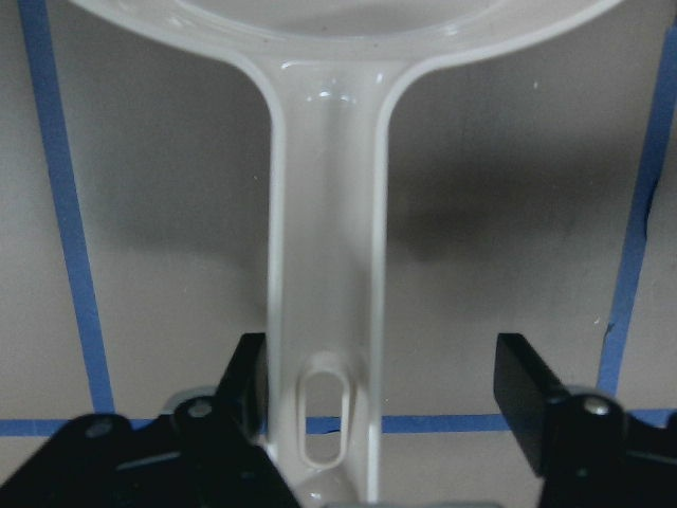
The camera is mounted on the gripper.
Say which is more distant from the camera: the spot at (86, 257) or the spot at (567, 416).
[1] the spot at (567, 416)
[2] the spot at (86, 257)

2

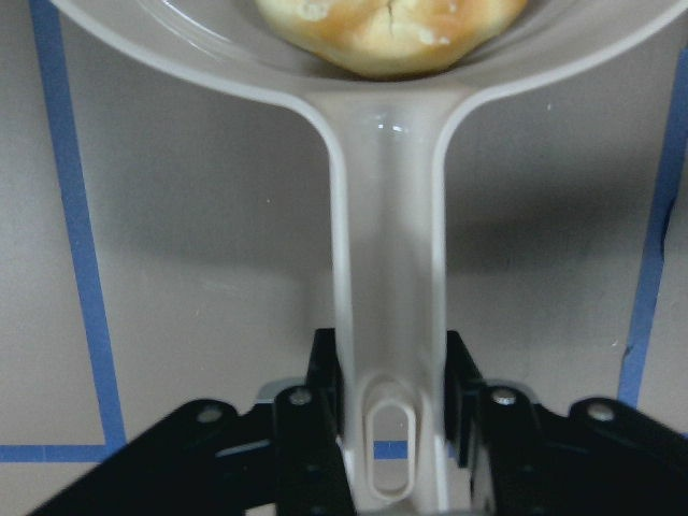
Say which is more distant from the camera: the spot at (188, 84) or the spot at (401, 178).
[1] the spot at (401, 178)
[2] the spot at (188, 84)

2

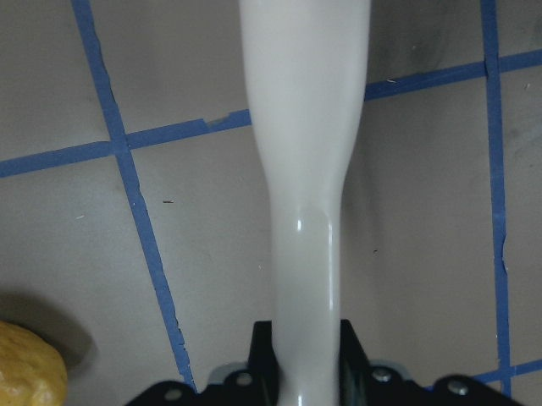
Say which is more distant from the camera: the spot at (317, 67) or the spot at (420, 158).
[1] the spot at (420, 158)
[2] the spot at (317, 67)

1

